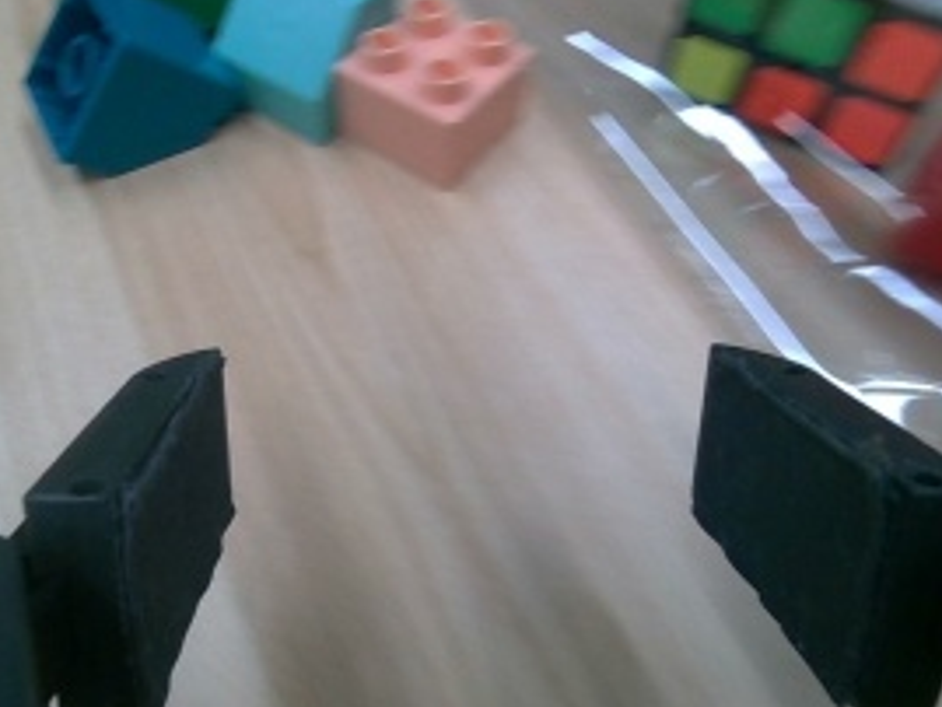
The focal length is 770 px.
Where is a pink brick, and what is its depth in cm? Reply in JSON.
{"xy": [439, 82], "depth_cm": 15.5}
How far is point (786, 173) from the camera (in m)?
0.17
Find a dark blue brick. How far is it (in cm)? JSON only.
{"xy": [120, 82], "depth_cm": 15.5}
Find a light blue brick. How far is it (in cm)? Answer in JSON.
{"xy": [306, 19], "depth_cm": 16.6}
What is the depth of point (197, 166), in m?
0.17
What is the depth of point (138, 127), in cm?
16.6
